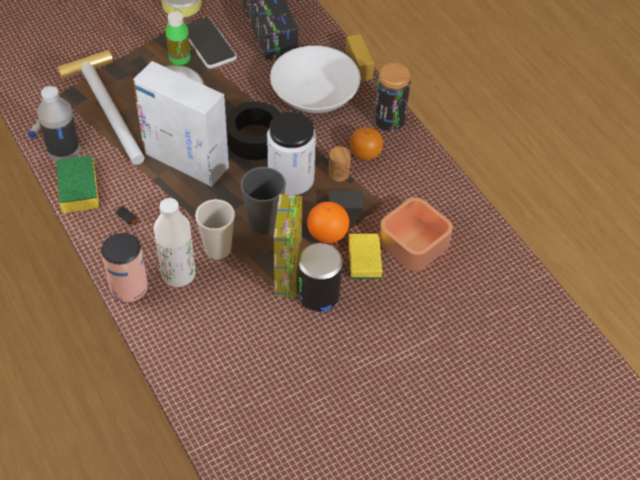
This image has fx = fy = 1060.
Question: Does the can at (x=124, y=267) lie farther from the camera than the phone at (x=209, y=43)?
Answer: No.

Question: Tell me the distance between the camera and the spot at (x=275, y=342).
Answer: 6.0 feet.

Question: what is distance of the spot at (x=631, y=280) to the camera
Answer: 9.2 feet.

